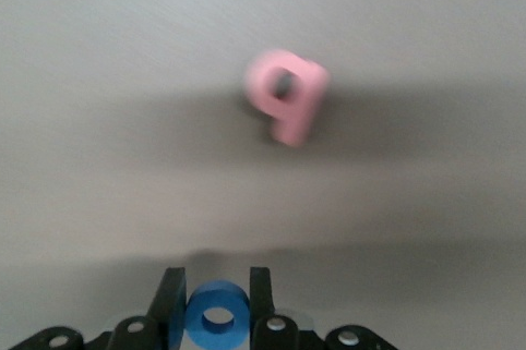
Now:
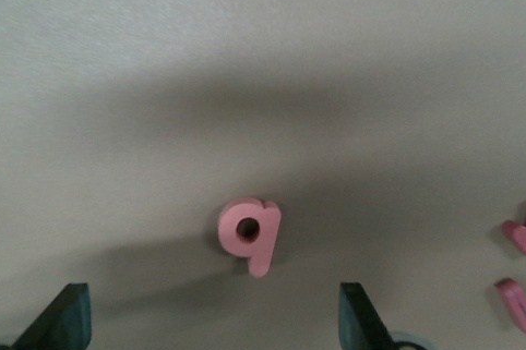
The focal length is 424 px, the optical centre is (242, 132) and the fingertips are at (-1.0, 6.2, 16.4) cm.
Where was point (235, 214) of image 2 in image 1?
[271, 62]
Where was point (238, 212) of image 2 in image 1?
[275, 61]
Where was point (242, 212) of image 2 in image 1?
[280, 61]
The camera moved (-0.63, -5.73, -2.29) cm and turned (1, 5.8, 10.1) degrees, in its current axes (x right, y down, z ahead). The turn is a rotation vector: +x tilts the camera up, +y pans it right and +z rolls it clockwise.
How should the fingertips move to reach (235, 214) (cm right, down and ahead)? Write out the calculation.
Match in image 1: (271, 62)
Lens distortion: small
Corrected for the turn = (271, 62) rotated by (-1, -5.8, -10.1) degrees = (216, 69)
Shift in y = 69 - 214 = -145 px
Pixels from centre = 69 - 132 = -63 px
Depth = (focal length * move down - pixels from centre * move ahead) / shift = (424 * (-5.73) - (-63) * (-2.29)) / (-145) = (-2429.52 - 144.27) / (-145) = -2573.79 / (-145) = 17.8 cm
Right of the camera = (x - centre x) * depth / focal length = (235 - 242) * 17.8 / 424 = -0.3 cm
Down from the camera = (y - centre y) * depth / focal length = (214 - 132) * 17.8 / 424 = 3.4 cm
From the fingertips = (right, down, depth) - fingertips = (-0.3, 3.4, 17.8) - (-1.0, 6.2, 16.4) = (0.7, -2.8, 1.4) cm
Between the fingers? no
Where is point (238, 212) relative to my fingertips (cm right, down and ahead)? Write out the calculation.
Match in image 1: (275, 61)
Lens distortion: small
Corrected for the turn = (275, 61) rotated by (-1, -5.8, -10.1) degrees = (220, 68)
Shift in y = 68 - 212 = -144 px
Pixels from centre = 68 - 132 = -64 px
Depth = (focal length * move down - pixels from centre * move ahead) / shift = (424 * (-5.73) - (-64) * (-2.29)) / (-144) = (-2429.52 - 146.56) / (-144) = -2576.08 / (-144) = 17.9 cm
Right of the camera = (x - centre x) * depth / focal length = (238 - 242) * 17.9 / 424 = -0.2 cm
Down from the camera = (y - centre y) * depth / focal length = (212 - 132) * 17.9 / 424 = 3.4 cm
From the fingertips = (right, down, depth) - fingertips = (-0.2, 3.4, 17.9) - (-1.0, 6.2, 16.4) = (0.8, -2.8, 1.5) cm
Between the fingers? no
